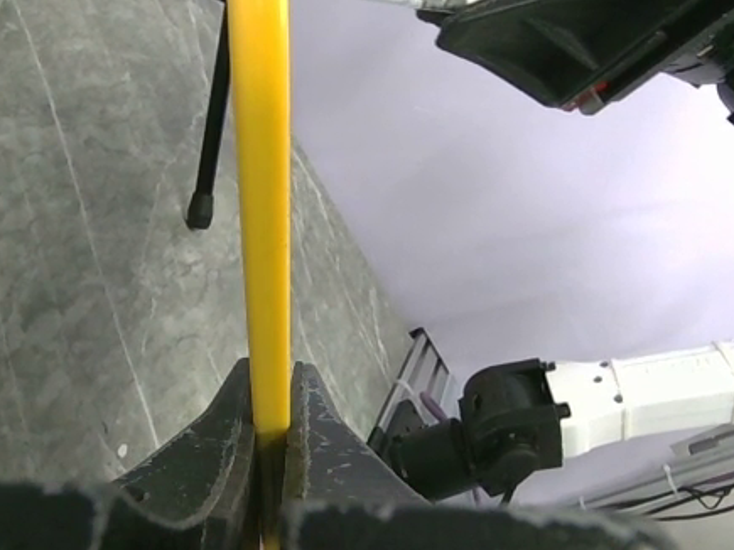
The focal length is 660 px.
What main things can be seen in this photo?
yellow stick, gripper jaws, black-and-white robot arm, grey marbled surface, pale wall
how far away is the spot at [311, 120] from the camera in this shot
Measured from the camera, the spot at [311, 120] is 82.0 centimetres away.
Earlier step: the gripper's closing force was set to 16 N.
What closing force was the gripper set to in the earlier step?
16 N
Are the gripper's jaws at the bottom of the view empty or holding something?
They are holding something between them.
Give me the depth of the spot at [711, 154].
The spot at [711, 154] appears at a camera distance of 73.6 centimetres.
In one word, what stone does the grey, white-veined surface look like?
Marble
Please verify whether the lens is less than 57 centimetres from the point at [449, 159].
nope
